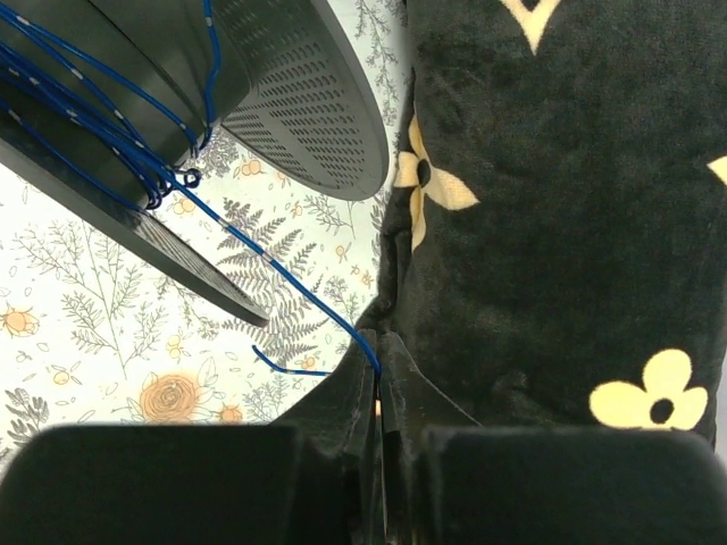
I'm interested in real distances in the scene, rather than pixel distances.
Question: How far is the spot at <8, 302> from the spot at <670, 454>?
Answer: It comes to 38.4cm.

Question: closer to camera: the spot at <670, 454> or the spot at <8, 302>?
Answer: The spot at <670, 454> is closer.

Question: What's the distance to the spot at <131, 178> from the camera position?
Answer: Around 15.2cm.

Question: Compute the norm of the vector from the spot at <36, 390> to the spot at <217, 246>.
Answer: Roughly 15.7cm.

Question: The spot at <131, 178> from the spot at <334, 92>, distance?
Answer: It's about 6.9cm.

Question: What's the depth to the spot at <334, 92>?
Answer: Its depth is about 13.3cm.

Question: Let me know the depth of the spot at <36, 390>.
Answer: It's roughly 34.1cm from the lens.

